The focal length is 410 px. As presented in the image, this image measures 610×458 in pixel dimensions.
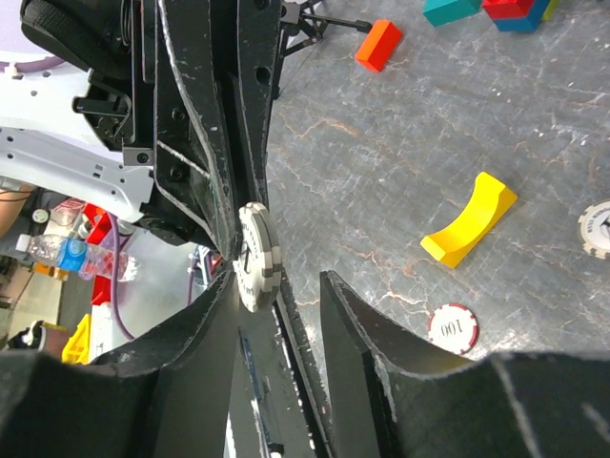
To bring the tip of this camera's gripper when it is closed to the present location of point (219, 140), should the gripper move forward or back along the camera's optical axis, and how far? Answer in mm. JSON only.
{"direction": "forward", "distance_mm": 19}

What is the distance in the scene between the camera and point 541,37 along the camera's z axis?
0.357 meters

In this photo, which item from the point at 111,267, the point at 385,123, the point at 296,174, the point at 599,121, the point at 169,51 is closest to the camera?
the point at 169,51

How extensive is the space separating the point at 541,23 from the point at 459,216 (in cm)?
18.1

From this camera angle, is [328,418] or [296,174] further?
[296,174]

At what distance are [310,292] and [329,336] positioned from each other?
1.168 feet

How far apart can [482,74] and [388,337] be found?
376 mm

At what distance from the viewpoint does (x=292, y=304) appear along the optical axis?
47.9cm

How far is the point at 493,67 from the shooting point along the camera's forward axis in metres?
0.383

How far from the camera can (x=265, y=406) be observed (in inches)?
17.85

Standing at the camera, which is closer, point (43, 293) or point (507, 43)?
point (507, 43)

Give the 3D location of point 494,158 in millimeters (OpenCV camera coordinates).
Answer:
(159, -59, 354)

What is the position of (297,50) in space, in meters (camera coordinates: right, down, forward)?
(-0.012, -0.284, 0.654)

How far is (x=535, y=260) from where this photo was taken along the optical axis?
0.306 metres

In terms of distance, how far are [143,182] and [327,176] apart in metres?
0.227

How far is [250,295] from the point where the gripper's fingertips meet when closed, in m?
0.013

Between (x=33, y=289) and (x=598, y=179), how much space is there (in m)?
4.562

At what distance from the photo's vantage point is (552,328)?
28.4cm

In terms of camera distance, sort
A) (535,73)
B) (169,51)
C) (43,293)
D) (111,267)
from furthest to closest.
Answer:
(43,293) → (111,267) → (535,73) → (169,51)

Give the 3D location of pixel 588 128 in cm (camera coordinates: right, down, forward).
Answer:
(20.5, -7.3, 30.8)

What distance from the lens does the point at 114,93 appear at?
11.34 inches

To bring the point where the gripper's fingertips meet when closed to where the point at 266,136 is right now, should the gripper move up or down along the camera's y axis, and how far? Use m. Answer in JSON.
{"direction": "up", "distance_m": 0.059}

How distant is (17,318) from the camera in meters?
3.747

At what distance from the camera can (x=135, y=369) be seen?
0.063m

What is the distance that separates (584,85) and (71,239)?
34.43 inches

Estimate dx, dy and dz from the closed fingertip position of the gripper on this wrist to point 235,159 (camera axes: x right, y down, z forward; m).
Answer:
(-0.020, -0.047, 0.024)

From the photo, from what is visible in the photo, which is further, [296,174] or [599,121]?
[296,174]
